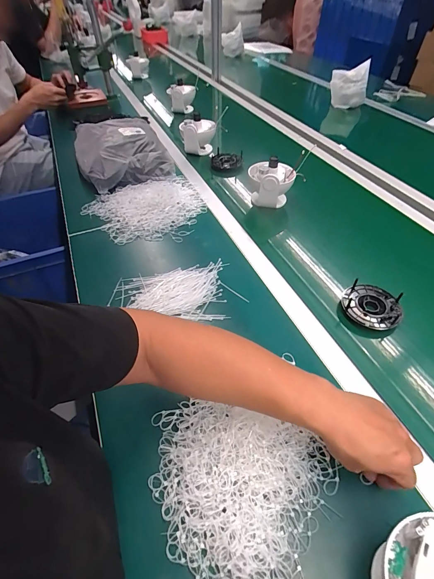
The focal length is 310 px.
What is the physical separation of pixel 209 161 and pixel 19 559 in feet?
3.459

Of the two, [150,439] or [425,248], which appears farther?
[425,248]

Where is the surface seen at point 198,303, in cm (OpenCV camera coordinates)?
(-3.4, 2.7, 57.6)

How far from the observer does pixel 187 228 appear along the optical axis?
75.1cm

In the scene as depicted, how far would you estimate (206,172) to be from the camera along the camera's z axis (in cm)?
108.1

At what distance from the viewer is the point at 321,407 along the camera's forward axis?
0.324 meters

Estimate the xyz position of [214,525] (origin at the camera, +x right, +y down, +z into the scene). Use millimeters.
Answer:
(-3, 260, 340)

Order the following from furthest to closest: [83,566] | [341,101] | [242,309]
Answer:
[341,101] > [242,309] > [83,566]

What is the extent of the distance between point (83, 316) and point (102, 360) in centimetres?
4.8

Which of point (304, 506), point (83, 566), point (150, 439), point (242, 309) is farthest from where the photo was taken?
point (242, 309)

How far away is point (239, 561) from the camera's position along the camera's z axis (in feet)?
1.047

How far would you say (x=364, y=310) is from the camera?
1.818 feet

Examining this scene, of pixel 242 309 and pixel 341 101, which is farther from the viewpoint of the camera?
pixel 341 101

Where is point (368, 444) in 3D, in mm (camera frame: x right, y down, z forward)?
(155, 158, 314)

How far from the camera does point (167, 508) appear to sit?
1.192 ft

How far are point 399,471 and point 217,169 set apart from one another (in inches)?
34.37

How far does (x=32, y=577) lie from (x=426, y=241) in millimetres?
935

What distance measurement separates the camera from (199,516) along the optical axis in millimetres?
347

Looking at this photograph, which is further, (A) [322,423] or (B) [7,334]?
(A) [322,423]

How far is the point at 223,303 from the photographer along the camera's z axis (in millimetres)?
585

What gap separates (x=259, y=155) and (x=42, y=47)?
5.996 ft

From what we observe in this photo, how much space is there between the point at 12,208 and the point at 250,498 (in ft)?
4.270

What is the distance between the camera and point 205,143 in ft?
3.406
